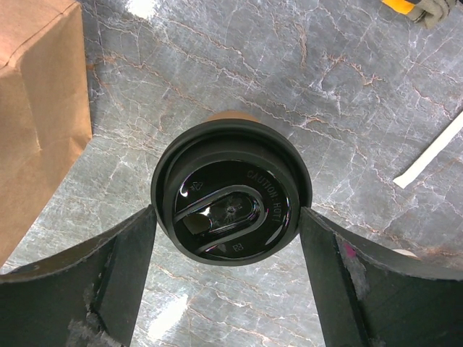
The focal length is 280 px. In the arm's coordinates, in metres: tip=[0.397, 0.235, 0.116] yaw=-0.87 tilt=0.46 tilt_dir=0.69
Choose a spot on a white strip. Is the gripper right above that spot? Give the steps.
White strip: pixel (402, 181)
Spot straight below the gripper: (226, 213)
Gap right in the image: about 0.158 m
Gap up in the image: about -0.027 m, after correcting for the viewing angle (in raw pixels, the point is above the landing spot)
Image right, in the arm's axes = (cos(yaw), sin(yaw)) = (cos(-0.87), sin(-0.87)) = (0.645, -0.764)
Image up, in the arm's axes = (-sin(yaw), cos(yaw)) = (0.764, 0.645)
Move = gap right * image right + gap up * image up = 0.158 * (0.645, -0.764) + (-0.027) * (0.764, 0.645) = (0.081, -0.138) m
Target = tip + move = (0.397, 0.235) + (0.081, -0.138) = (0.478, 0.097) m
Distance to move = sqrt(0.081^2 + (-0.138)^2) = 0.160 m
Lined up (within 0.02 m)? 0.160 >= 0.02, so no
